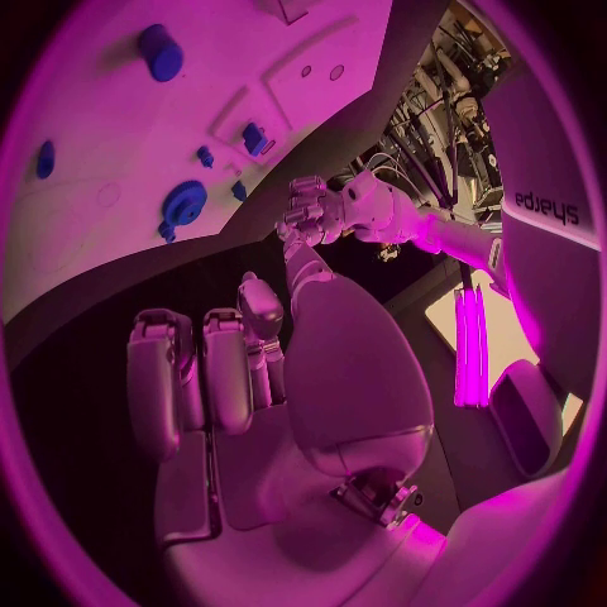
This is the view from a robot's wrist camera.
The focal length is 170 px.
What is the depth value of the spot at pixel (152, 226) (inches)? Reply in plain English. Estimated at 6.3 inches.
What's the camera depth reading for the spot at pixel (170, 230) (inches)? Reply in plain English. Estimated at 7.0 inches.
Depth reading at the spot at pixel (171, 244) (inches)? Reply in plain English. Estimated at 9.2 inches.
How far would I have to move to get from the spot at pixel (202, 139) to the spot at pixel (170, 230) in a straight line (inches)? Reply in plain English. Close to 4.2 inches.
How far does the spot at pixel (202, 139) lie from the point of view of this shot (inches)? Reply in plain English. The spot at pixel (202, 139) sits about 4.9 inches away.
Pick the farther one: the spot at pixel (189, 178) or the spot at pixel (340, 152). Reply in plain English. I think the spot at pixel (340, 152).
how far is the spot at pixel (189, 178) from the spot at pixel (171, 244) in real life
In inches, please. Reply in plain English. The distance is about 4.9 inches.
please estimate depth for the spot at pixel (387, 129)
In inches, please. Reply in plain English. Its depth is about 17.8 inches.
